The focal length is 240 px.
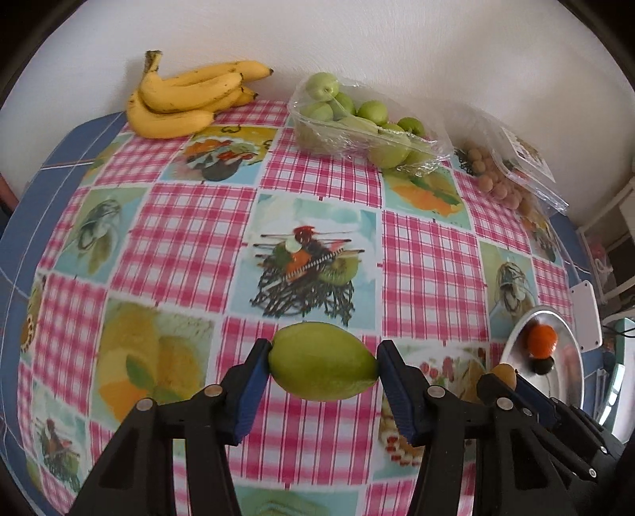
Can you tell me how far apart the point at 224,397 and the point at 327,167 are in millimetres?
245

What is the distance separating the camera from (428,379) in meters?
0.179

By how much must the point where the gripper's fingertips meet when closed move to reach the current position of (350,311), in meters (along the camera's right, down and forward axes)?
(0.023, -0.009, 0.062)

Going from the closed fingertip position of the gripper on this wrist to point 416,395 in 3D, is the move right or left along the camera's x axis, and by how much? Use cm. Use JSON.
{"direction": "right", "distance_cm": 3.2}

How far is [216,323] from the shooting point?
17.3cm

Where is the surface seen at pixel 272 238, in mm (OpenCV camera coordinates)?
(-43, -35, 206)

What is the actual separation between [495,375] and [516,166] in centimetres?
26.7

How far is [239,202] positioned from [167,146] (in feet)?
0.537

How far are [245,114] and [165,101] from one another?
0.120m

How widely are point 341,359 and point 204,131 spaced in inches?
12.91

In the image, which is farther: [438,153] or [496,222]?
[496,222]

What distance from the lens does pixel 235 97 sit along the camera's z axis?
250 millimetres

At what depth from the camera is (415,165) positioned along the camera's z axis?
0.236 m

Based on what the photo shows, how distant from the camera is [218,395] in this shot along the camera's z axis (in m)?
0.067

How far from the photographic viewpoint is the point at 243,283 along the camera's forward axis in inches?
7.40

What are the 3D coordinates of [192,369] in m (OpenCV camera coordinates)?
(-0.097, 0.068, 0.156)

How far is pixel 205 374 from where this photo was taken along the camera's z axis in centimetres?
15.7

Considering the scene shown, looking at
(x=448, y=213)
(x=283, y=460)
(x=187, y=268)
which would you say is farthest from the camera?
(x=448, y=213)

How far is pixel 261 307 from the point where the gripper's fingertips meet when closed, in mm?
71

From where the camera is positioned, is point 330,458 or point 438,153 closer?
point 330,458

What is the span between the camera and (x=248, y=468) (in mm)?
133

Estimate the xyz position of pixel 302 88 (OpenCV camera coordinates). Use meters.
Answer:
(-0.023, -0.232, 0.229)

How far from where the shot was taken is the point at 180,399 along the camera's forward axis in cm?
14.6

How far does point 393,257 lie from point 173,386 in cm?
21.7

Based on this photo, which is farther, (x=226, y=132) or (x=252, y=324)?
(x=226, y=132)

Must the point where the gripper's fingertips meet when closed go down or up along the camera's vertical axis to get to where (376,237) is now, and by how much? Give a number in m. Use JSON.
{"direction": "up", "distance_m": 0.074}

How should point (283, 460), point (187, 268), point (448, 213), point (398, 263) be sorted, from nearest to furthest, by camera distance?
point (283, 460) < point (187, 268) < point (398, 263) < point (448, 213)
